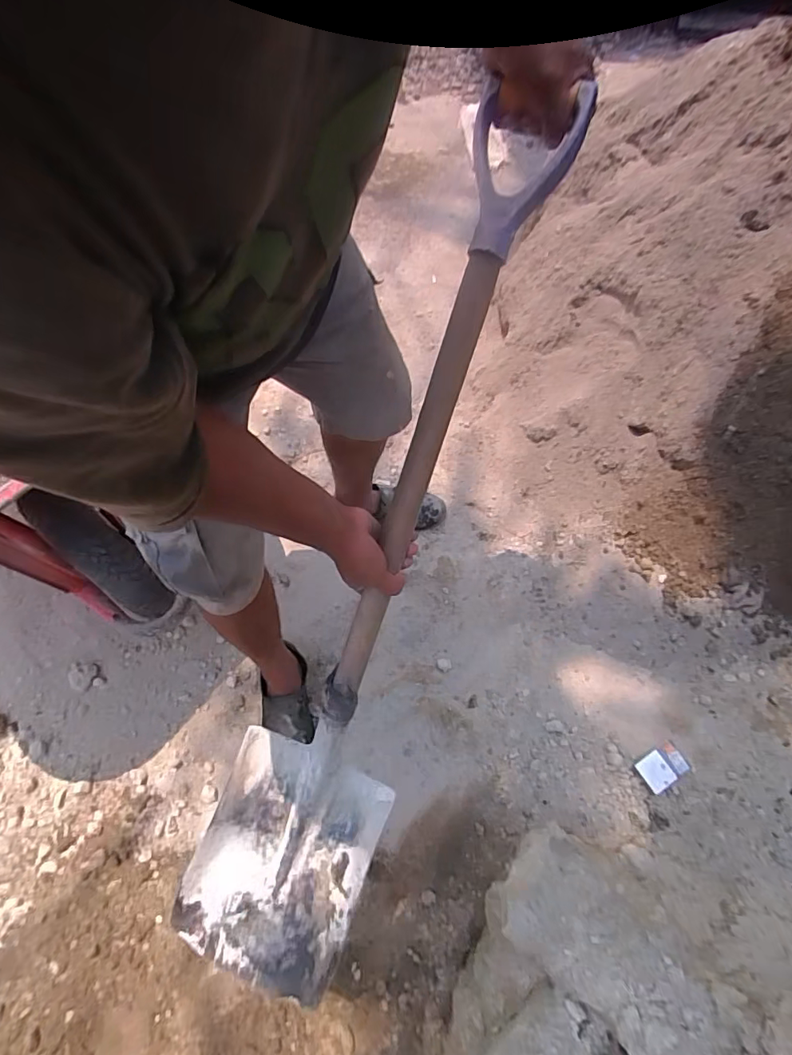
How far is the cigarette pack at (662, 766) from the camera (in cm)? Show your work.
Edge pixels: (643, 782), (680, 753)
Physical size ≈ 8.9 cm
Apparent size = √((680 − 643)² + (782 − 753)²) = 47 px
Focal length ≈ 490 px
Depth = focal length × physical size / apparent size = 490 × 8.9 / 47 = 92.8 cm
